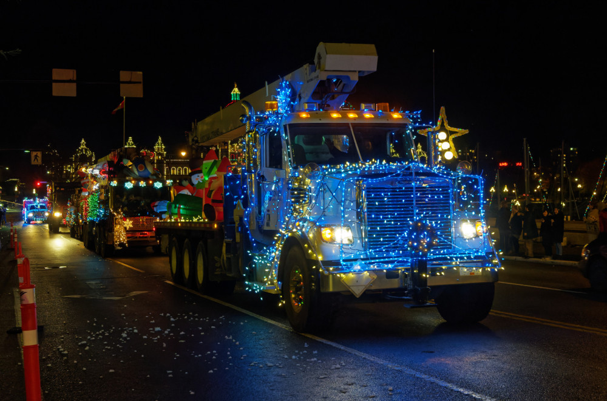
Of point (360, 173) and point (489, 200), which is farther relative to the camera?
point (489, 200)

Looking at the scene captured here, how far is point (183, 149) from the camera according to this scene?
50.8 feet

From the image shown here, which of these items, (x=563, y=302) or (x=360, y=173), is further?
(x=563, y=302)

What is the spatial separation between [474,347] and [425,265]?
1.15m

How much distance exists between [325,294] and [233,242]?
10.9 ft

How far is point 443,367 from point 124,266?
14.5 meters

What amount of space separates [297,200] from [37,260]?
1560 centimetres

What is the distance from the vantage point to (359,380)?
6.37 m

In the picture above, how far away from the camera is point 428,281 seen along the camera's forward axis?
834cm

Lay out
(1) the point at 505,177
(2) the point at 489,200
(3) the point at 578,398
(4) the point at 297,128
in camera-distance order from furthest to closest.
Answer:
(1) the point at 505,177, (2) the point at 489,200, (4) the point at 297,128, (3) the point at 578,398

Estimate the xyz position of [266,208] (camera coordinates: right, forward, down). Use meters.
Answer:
(-0.56, 10.20, 0.12)

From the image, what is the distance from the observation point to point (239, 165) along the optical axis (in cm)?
1109

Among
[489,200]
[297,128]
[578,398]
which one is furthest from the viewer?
[489,200]

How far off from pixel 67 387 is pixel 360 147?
17.1 feet

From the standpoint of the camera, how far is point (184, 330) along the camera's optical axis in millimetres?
9211

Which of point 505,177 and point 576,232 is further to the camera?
point 505,177

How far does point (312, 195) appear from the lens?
8844mm

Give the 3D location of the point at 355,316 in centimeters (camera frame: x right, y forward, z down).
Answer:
(79, 1023, 175)

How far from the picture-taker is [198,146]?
15.0 meters

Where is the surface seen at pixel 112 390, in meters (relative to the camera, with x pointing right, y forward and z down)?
(-1.78, 6.27, 1.77)

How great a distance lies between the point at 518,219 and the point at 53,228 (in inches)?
1344

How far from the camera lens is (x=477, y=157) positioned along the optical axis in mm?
26891

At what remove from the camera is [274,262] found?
9500 mm
